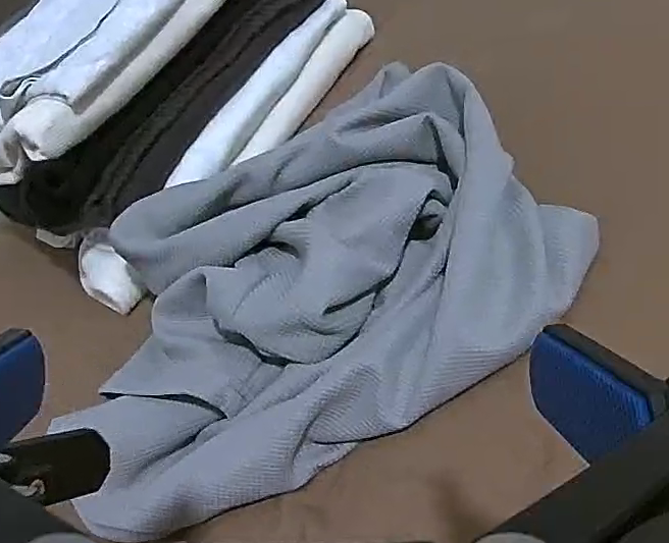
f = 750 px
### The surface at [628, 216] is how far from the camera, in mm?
372 mm.

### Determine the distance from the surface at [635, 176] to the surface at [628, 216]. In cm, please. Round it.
That's roughly 3 cm.

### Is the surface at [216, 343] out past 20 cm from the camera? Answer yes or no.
Yes.

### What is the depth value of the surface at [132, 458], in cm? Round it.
Around 39 cm.

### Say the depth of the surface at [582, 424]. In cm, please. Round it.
Its depth is about 12 cm.

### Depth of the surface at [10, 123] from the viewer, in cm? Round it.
55 cm.

